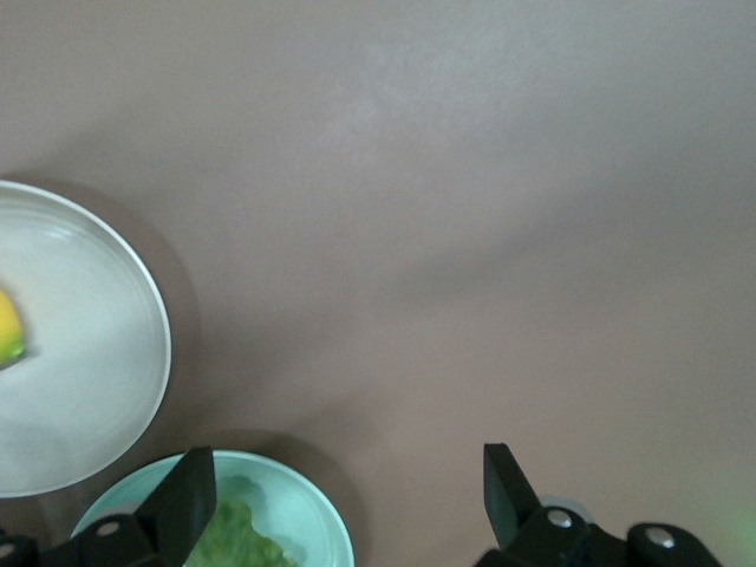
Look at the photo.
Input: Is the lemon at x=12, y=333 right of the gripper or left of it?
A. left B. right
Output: A.
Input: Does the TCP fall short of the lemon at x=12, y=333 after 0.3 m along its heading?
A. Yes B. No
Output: B.
